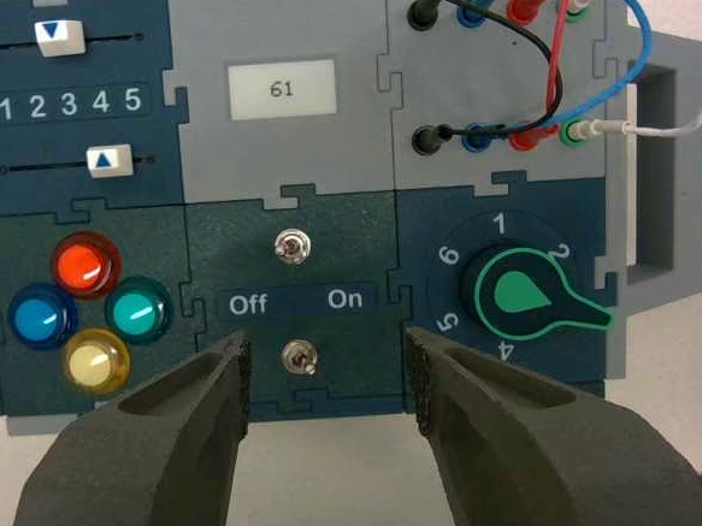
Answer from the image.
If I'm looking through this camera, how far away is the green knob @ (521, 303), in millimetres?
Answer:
238
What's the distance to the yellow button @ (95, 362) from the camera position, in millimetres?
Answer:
235
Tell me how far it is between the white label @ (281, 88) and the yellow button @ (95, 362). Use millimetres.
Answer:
156
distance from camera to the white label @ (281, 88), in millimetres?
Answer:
238
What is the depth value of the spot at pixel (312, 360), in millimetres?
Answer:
250
